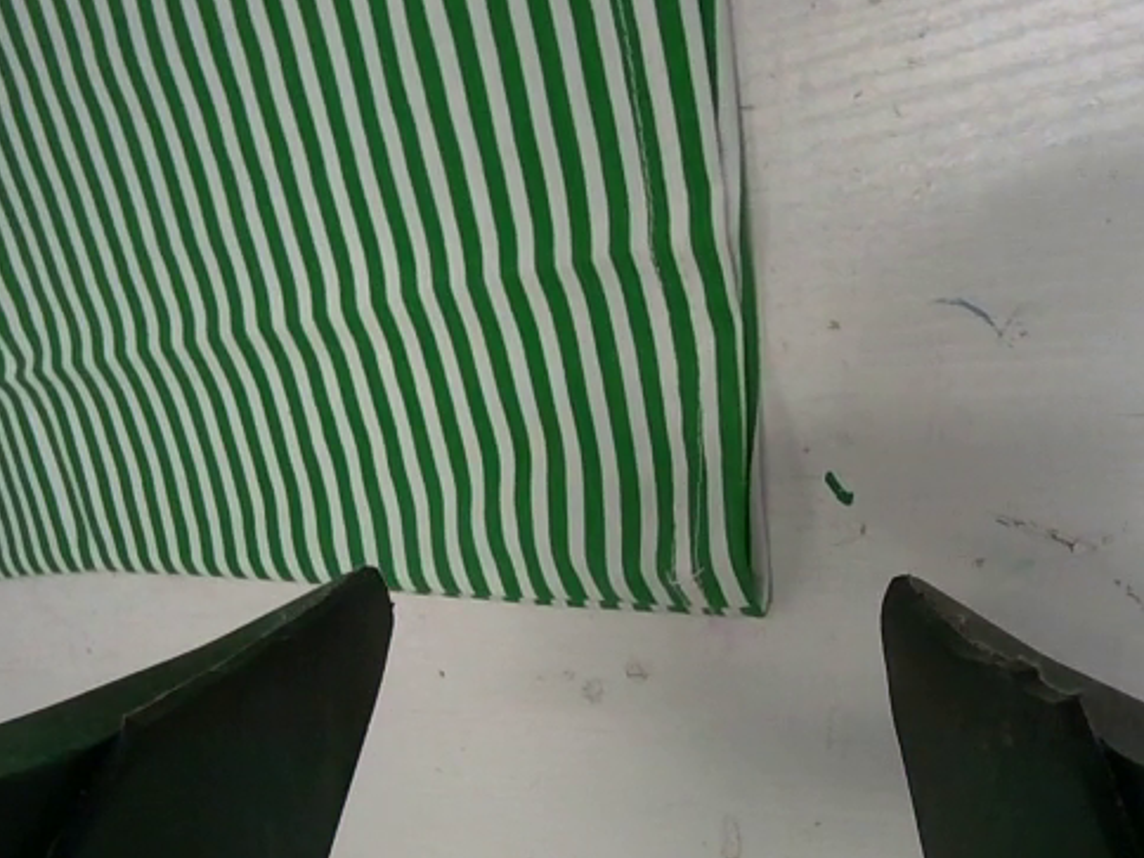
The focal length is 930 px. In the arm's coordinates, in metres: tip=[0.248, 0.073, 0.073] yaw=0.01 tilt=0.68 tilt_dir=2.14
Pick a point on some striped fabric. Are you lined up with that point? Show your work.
Striped fabric: at (332, 258)
Going straight down, the gripper lands at: (752, 491)
Error right in the image ≈ -0.111 m
Error up in the image ≈ 0.045 m
Image right, in the arm's axes = (cos(yaw), sin(yaw)) = (cos(0.01), sin(0.01)) = (1.000, 0.010)
Image up, in the arm's axes = (-sin(yaw), cos(yaw)) = (-0.010, 1.000)
Move = error right × image right + error up × image up = -0.111 × (1.000, 0.010) + 0.045 × (-0.010, 1.000) = (-0.111, 0.044) m
Goal = tip + move = (0.248, 0.073) + (-0.111, 0.044) = (0.137, 0.117) m
Length of the move = √((-0.111)² + 0.044²) = 0.119 m
Lined up (within 0.02 m)? 0.119 ≥ 0.02, so no
